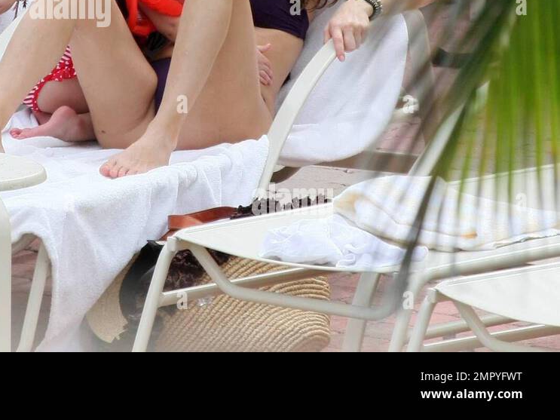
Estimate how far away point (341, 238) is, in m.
4.824
